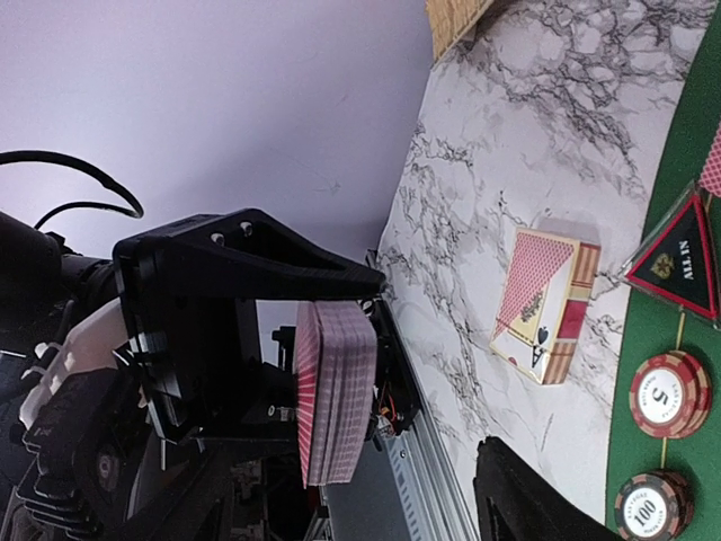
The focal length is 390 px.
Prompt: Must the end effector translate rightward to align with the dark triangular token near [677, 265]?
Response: yes

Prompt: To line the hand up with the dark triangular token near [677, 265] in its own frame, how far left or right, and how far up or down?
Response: 0.155m right, then 0.027m up

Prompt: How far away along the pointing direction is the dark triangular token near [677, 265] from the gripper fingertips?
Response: around 0.064m

